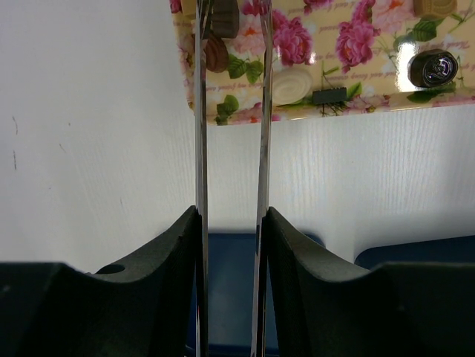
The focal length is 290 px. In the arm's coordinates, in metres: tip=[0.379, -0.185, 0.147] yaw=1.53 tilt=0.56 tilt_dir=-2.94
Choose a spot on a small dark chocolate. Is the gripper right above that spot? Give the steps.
Small dark chocolate: pixel (337, 94)
Going straight down, the gripper lands at: (254, 154)
Gap right in the image ≈ 0.067 m
Gap up in the image ≈ 0.054 m
Image right, in the arm's axes = (cos(yaw), sin(yaw)) = (cos(1.53), sin(1.53)) = (0.041, 0.999)
Image up, in the arm's axes = (-sin(yaw), cos(yaw)) = (-0.999, 0.041)
Move = gap right · image right + gap up · image up = 0.067 · (0.041, 0.999) + 0.054 · (-0.999, 0.041) = (-0.051, 0.069) m
Target = tip + move = (0.379, -0.185) + (-0.051, 0.069) = (0.328, -0.116) m
Distance to move = √((-0.051)² + 0.069²) = 0.086 m
Lined up (within 0.02 m)? 0.086 ≥ 0.02, so no
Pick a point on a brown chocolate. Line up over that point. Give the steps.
Brown chocolate: pixel (215, 50)
Going straight down, the gripper lands at: (254, 154)
Gap right in the image ≈ -0.031 m
Gap up in the image ≈ 0.087 m
Image right, in the arm's axes = (cos(yaw), sin(yaw)) = (cos(1.53), sin(1.53)) = (0.041, 0.999)
Image up, in the arm's axes = (-sin(yaw), cos(yaw)) = (-0.999, 0.041)
Move = gap right · image right + gap up · image up = -0.031 · (0.041, 0.999) + 0.087 · (-0.999, 0.041) = (-0.088, -0.027) m
Target = tip + move = (0.379, -0.185) + (-0.088, -0.027) = (0.291, -0.212) m
Distance to move = √((-0.088)² + (-0.027)²) = 0.092 m
Lined up already (within 0.02 m)? 0.092 ≥ 0.02, so no
